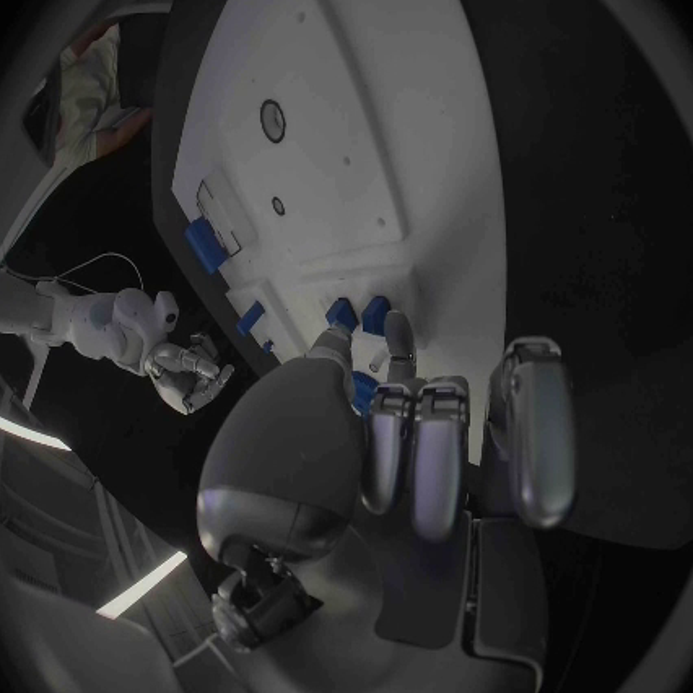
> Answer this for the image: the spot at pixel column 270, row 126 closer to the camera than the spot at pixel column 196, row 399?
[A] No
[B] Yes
[B]
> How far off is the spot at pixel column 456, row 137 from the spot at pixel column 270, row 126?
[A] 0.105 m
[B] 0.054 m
[A]
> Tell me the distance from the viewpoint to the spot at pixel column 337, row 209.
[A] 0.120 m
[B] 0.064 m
[A]
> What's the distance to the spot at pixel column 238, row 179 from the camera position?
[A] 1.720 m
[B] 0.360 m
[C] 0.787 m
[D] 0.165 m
[D]
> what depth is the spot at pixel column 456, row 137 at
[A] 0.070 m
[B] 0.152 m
[A]
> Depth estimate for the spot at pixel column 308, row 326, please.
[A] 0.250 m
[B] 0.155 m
[A]
